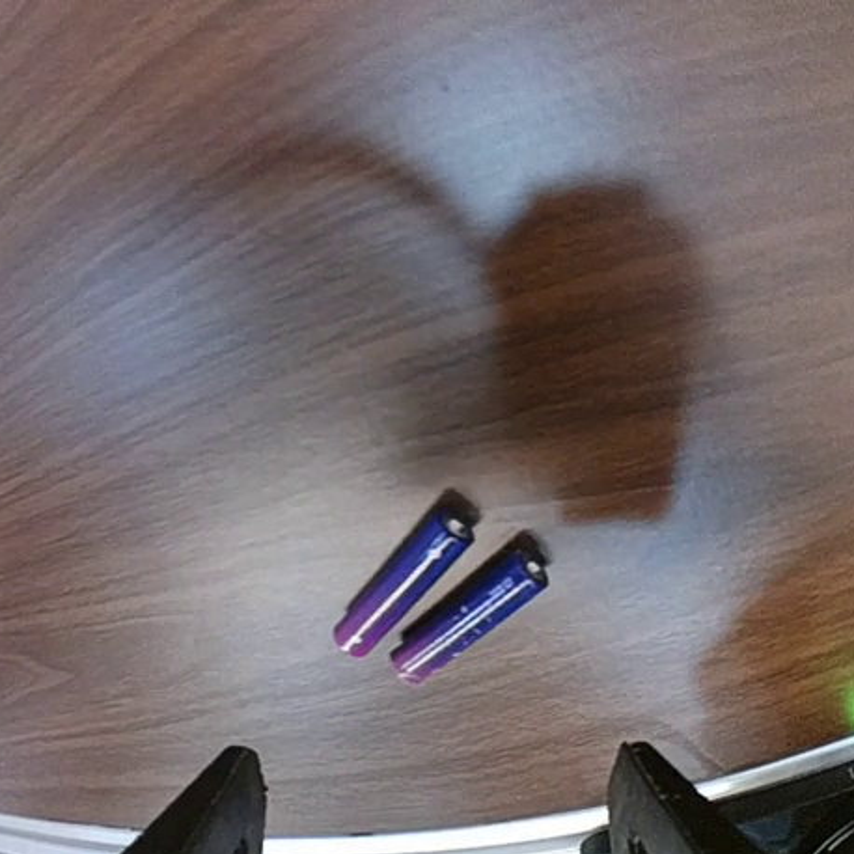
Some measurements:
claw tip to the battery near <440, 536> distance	5.1 cm
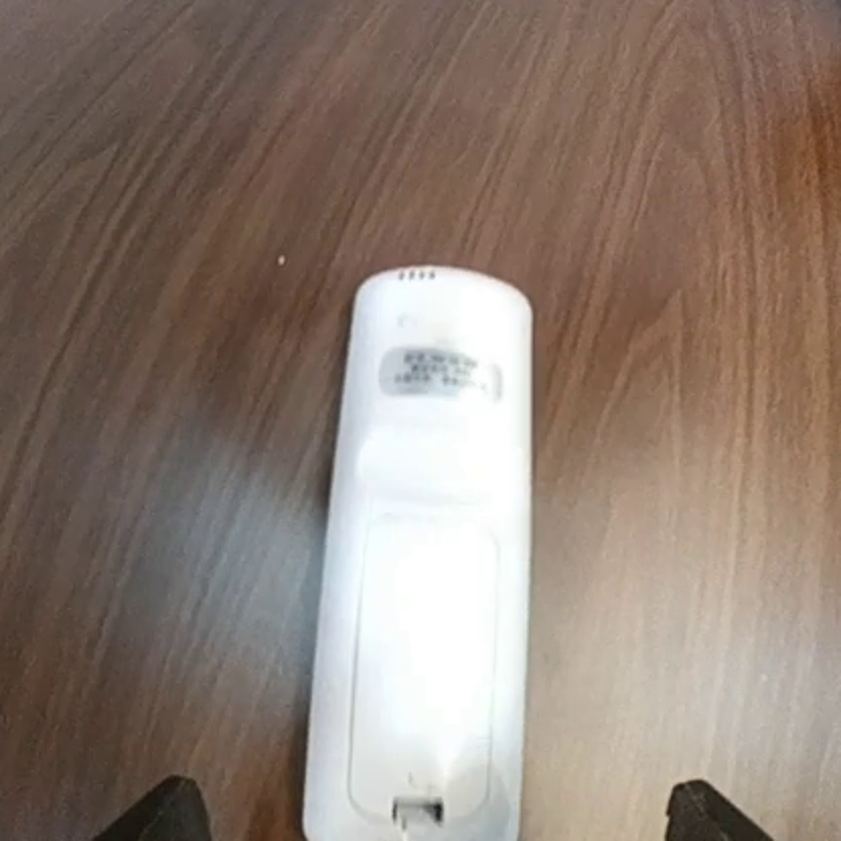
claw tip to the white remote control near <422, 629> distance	4.4 cm
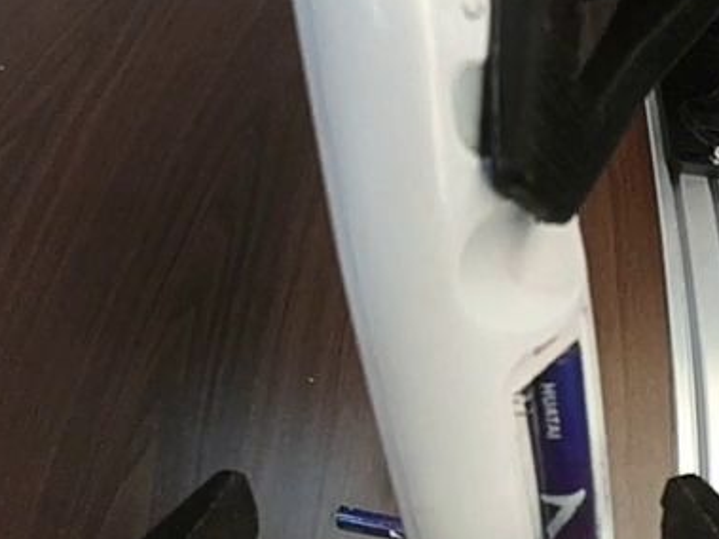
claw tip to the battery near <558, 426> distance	2.2 cm
